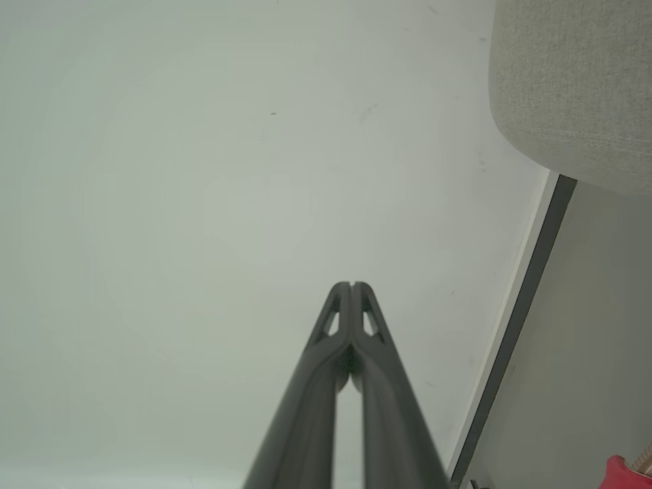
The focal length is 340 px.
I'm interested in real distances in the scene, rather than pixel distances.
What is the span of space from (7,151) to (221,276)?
42.2cm

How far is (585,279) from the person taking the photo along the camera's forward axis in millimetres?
591

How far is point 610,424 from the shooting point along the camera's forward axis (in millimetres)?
491

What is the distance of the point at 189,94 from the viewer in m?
0.588

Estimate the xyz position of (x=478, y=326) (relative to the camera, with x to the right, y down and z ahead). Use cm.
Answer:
(36.9, 19.8, 76.7)

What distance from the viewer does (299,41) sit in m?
0.557

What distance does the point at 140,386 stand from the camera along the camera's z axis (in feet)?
2.692

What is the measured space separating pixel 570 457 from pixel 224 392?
780 mm

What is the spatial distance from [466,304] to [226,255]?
0.545m

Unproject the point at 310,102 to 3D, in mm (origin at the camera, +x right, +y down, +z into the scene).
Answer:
(-27, -242, 590)

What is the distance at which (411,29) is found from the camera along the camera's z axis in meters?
0.549

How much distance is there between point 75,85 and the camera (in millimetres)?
583

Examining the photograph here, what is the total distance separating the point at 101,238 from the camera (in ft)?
2.235

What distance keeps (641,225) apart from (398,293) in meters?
0.448

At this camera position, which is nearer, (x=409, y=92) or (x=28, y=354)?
(x=409, y=92)

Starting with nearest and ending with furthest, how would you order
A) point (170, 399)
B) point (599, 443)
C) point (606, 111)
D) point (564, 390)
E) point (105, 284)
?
point (606, 111) < point (599, 443) < point (564, 390) < point (105, 284) < point (170, 399)

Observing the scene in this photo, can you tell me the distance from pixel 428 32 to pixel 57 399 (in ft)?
3.774

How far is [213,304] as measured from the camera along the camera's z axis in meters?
0.737

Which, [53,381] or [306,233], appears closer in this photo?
[306,233]

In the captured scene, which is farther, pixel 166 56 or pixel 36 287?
pixel 36 287

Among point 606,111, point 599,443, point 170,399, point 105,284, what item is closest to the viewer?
point 606,111

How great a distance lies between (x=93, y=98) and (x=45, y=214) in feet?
0.811

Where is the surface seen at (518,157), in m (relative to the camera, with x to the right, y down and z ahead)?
(0.368, -0.168, 0.620)
